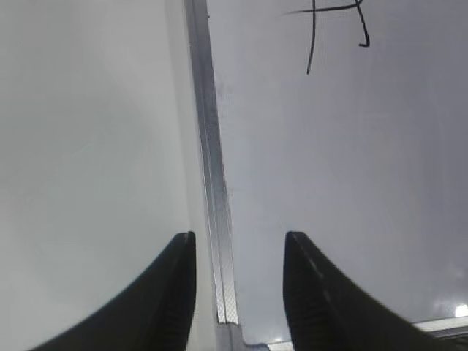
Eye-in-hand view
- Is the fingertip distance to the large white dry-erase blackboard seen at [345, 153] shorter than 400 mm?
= Yes.
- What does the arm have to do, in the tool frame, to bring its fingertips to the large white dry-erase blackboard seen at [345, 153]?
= Right 97 mm; down 33 mm; forward 210 mm.
